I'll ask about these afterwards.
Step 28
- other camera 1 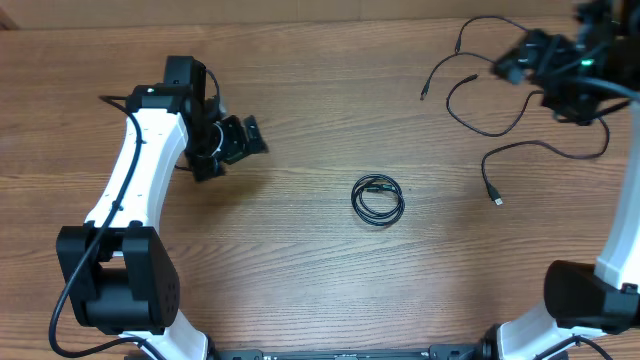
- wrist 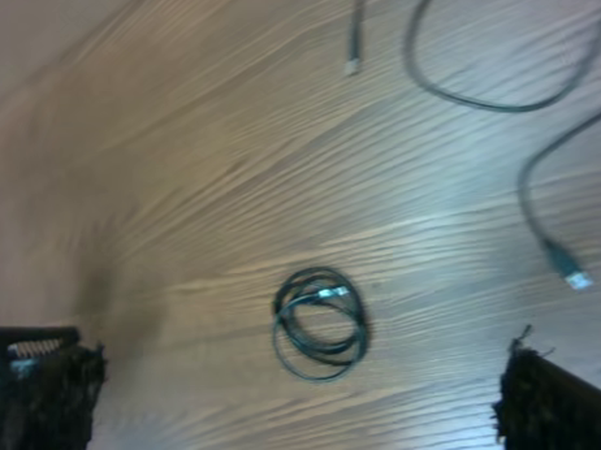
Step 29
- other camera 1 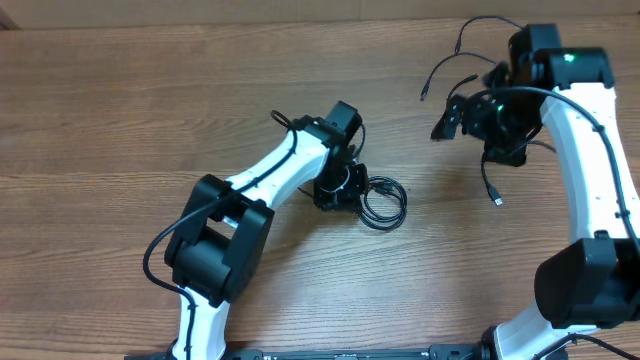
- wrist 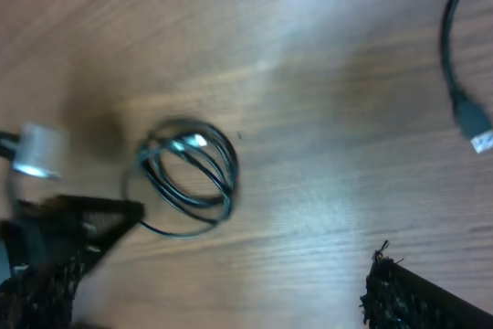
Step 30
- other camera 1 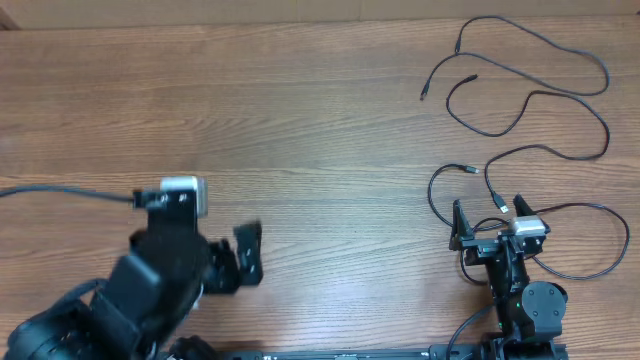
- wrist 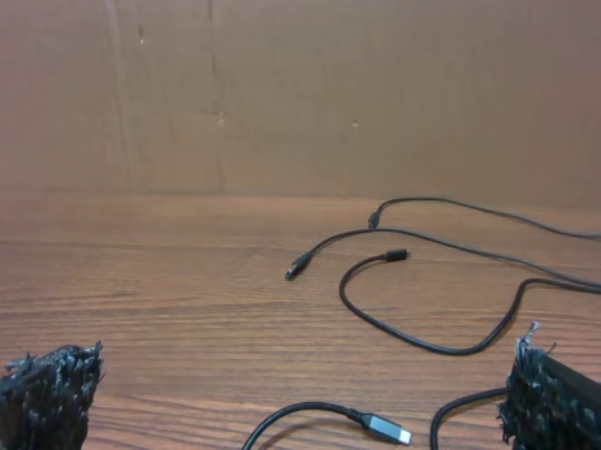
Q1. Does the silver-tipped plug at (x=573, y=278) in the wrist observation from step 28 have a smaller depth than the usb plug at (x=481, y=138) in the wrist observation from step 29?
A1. Nope

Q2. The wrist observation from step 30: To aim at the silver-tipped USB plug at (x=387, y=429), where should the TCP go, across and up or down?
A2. Right: 5.3 centimeters and down: 17.4 centimeters

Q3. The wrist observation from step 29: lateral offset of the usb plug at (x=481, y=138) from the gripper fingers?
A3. Right: 17.9 centimeters

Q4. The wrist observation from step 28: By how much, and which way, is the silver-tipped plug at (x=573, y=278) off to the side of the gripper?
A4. Right: 22.3 centimeters

